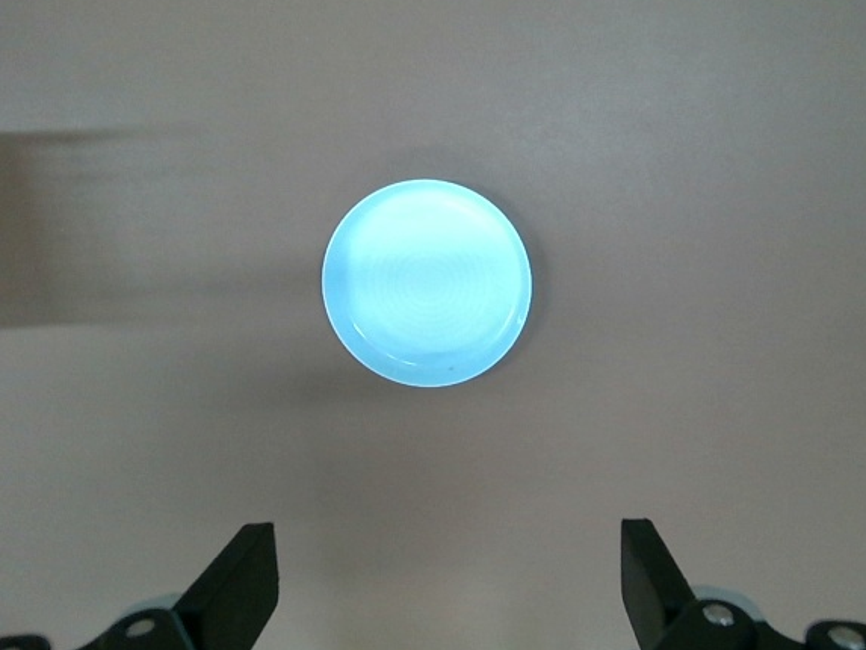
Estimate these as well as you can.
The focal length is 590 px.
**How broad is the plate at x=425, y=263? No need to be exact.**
Best guess: 0.19 meters.

